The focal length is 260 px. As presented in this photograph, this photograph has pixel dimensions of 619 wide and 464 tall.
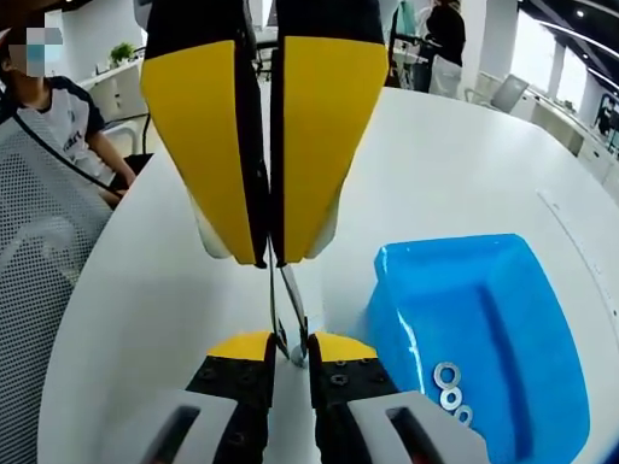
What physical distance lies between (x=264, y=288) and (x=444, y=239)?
0.387 feet

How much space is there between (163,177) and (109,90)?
133.66 inches

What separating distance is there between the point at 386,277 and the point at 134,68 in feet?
11.07

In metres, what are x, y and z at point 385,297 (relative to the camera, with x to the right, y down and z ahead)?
(0.037, 0.032, 0.117)

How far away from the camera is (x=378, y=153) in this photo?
0.994 ft

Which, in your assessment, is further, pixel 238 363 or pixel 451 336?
pixel 451 336

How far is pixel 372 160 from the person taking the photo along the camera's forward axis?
0.29 m

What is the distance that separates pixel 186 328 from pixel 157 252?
0.247 feet

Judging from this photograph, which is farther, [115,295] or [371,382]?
[115,295]

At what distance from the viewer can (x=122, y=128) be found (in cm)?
70.1

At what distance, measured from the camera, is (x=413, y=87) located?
187.3cm

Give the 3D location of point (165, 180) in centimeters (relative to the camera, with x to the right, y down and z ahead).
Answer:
(-16.1, -5.7, 25.0)

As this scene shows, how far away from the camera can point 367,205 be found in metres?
0.23

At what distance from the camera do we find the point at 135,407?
9.7 centimetres

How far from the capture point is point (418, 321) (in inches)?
5.89

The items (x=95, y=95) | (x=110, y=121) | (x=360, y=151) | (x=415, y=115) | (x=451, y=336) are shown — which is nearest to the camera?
(x=451, y=336)

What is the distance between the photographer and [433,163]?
0.980 ft
